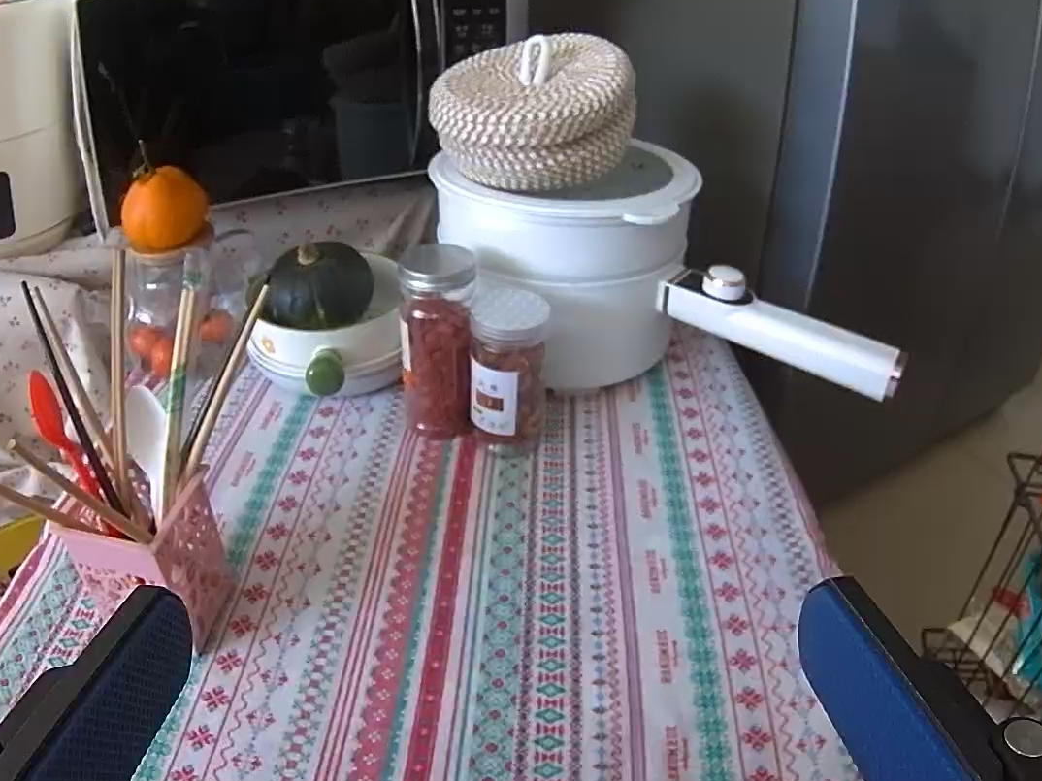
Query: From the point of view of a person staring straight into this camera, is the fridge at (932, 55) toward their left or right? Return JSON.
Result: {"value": "left"}
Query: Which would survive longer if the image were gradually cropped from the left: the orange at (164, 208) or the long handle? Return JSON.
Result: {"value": "the long handle"}
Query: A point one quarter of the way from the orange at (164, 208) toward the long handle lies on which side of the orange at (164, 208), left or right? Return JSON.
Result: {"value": "right"}
